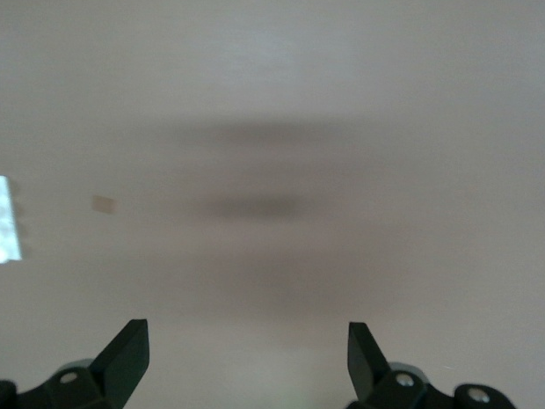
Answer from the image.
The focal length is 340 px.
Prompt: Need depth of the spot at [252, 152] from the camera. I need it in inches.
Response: About 18.1 in.

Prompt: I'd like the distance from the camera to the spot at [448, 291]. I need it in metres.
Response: About 0.536 m.

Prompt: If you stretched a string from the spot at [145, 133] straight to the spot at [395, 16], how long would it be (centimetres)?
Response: About 34.7 cm.

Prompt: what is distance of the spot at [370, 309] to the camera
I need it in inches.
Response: About 21.4 in.

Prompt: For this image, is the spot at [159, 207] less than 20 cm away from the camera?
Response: No.

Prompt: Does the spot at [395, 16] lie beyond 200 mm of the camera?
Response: Yes.

